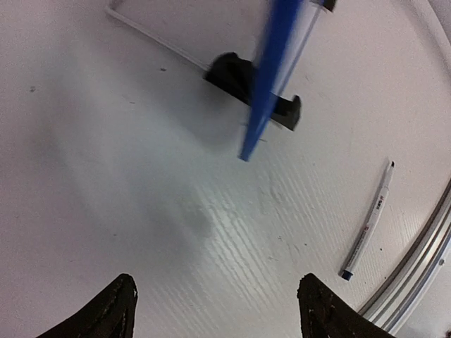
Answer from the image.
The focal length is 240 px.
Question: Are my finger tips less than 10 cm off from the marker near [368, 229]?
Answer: no

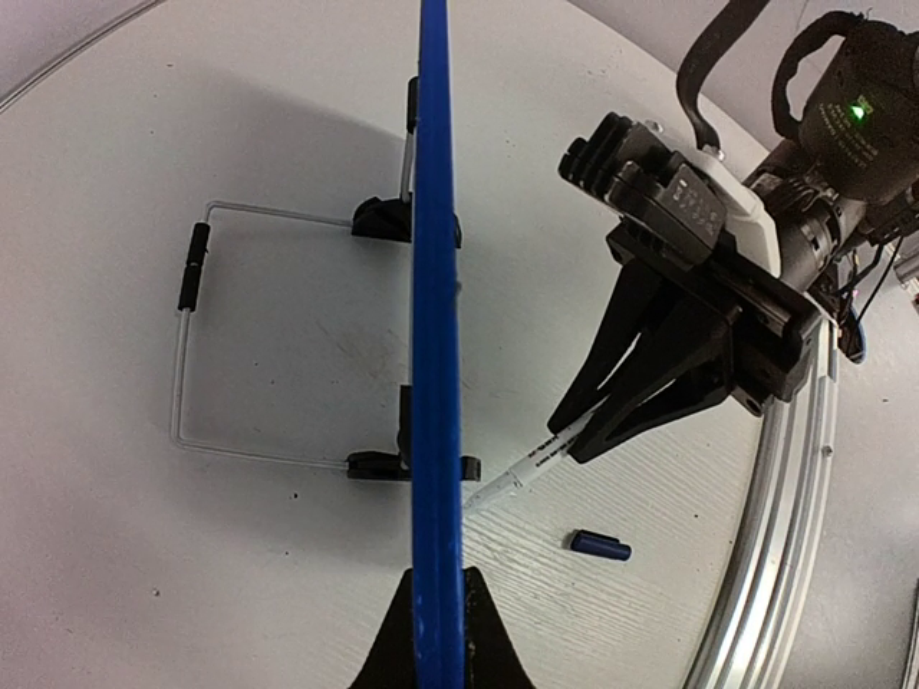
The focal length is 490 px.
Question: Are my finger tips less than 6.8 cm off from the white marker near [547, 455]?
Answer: no

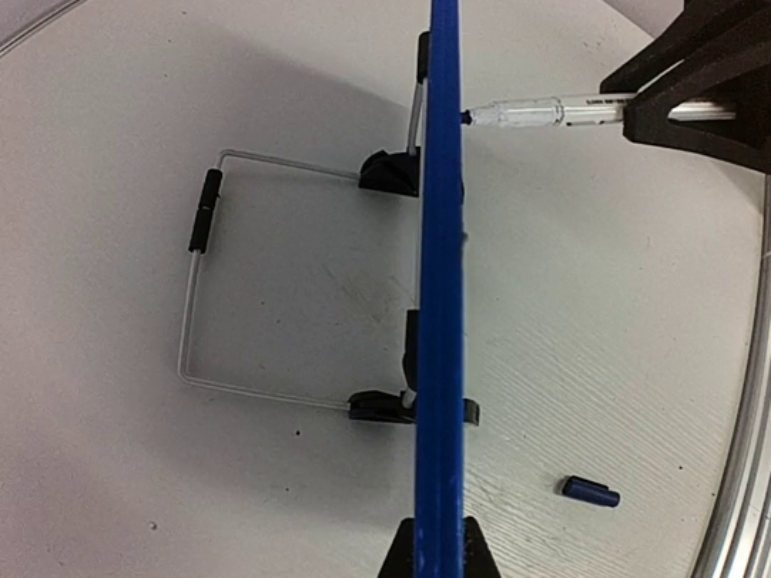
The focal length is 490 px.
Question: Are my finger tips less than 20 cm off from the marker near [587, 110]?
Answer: yes

